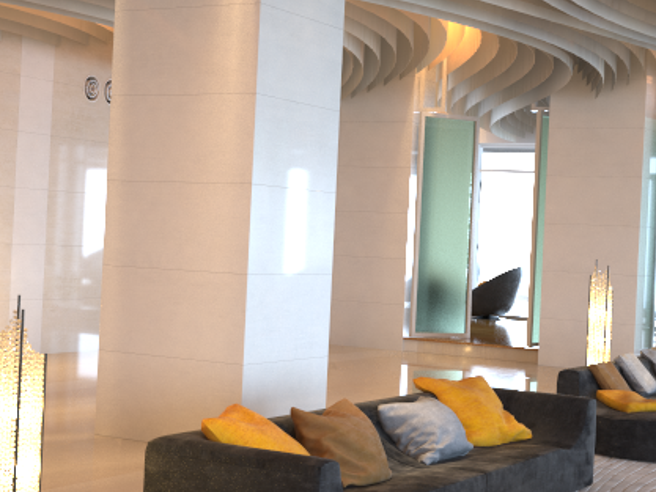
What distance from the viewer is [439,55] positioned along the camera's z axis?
1917 centimetres

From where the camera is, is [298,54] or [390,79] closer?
[298,54]

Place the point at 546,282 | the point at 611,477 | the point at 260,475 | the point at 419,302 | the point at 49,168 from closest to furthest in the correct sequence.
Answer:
1. the point at 260,475
2. the point at 611,477
3. the point at 49,168
4. the point at 546,282
5. the point at 419,302

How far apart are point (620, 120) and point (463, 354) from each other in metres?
3.85

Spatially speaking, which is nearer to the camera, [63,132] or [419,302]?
[63,132]

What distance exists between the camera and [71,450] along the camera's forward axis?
939cm

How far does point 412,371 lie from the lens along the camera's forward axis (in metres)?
16.7

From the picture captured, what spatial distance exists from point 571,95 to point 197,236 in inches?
387

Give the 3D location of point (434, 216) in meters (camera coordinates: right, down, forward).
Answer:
(1.51, -0.43, 20.03)

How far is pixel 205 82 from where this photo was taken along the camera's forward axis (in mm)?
9785

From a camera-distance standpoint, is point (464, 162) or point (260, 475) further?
point (464, 162)

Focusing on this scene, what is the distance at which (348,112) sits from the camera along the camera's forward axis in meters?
20.4

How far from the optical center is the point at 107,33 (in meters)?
17.1

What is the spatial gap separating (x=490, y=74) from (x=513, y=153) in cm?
829

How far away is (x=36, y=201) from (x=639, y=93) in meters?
7.74

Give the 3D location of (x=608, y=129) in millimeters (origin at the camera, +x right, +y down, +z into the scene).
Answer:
(3581, -1500, 18296)

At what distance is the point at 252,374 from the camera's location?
9710mm

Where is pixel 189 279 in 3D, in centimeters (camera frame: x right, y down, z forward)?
(-98, 23, 982)

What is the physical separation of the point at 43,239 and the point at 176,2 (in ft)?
22.9

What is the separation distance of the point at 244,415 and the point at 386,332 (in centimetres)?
1337

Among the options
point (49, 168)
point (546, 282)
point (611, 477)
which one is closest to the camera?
point (611, 477)

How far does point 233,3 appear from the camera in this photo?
31.8ft

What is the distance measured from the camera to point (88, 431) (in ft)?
33.9
